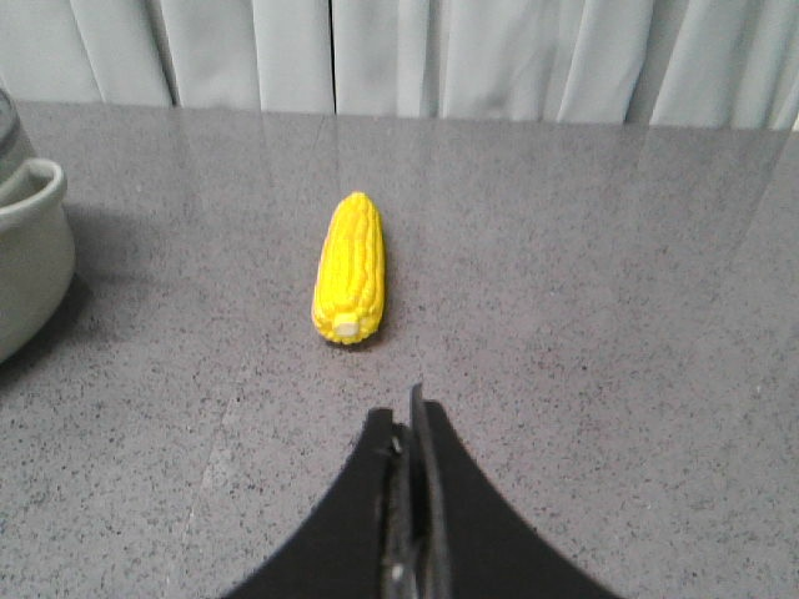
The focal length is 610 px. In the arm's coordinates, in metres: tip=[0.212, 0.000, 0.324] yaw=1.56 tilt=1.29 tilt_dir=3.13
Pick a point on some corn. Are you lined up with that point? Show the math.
Corn: at (347, 293)
Going straight down, the gripper lands: below the image
Error right in the image ≈ -0.039 m
Error up in the image ≈ 0.256 m
Image right, in the arm's axes = (cos(yaw), sin(yaw)) = (cos(1.56), sin(1.56)) = (0.011, 1.000)
Image up, in the arm's axes = (-sin(yaw), cos(yaw)) = (-1.000, 0.011)
Move = error right × image right + error up × image up = -0.039 × (0.011, 1.000) + 0.256 × (-1.000, 0.011) = (-0.256, -0.036) m
New position = tip + move = (0.212, 0.000) + (-0.256, -0.036) = (-0.044, -0.036) m
Length of the move = √((-0.256)² + (-0.036)²) = 0.259 m
Lined up (within 0.02 m)? 0.259 ≥ 0.02, so no
